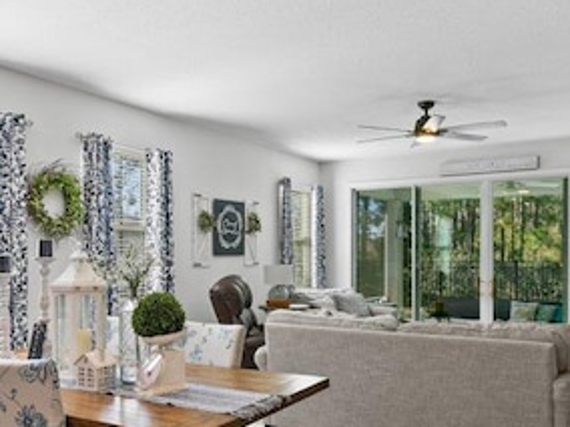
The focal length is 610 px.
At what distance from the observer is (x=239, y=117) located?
6232mm

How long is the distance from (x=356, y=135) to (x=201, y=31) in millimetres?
3575

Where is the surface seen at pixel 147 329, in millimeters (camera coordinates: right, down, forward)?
(-565, 478, 2424)

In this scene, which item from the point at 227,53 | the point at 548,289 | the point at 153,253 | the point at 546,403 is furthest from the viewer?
the point at 548,289

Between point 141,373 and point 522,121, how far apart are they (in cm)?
535

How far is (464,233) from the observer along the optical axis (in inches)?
323

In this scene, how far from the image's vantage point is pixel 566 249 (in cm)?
754

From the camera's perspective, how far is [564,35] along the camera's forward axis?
4.11 m

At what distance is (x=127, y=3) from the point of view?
343 centimetres

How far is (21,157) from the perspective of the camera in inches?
173

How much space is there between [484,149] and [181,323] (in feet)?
20.9

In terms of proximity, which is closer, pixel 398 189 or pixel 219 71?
pixel 219 71

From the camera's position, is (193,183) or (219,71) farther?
(193,183)

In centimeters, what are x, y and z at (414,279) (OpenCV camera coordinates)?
(174, 93, 847)

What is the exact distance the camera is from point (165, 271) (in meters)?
5.77

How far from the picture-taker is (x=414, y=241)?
27.9 ft

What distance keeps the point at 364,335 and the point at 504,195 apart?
4.86 metres

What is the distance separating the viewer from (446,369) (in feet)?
11.7

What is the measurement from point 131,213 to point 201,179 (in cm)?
112

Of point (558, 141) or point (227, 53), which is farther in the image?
point (558, 141)

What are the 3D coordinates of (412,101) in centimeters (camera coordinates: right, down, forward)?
(112, -99, 568)

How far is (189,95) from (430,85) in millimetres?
2014

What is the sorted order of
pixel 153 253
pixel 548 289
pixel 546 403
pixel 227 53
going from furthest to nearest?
1. pixel 548 289
2. pixel 153 253
3. pixel 227 53
4. pixel 546 403
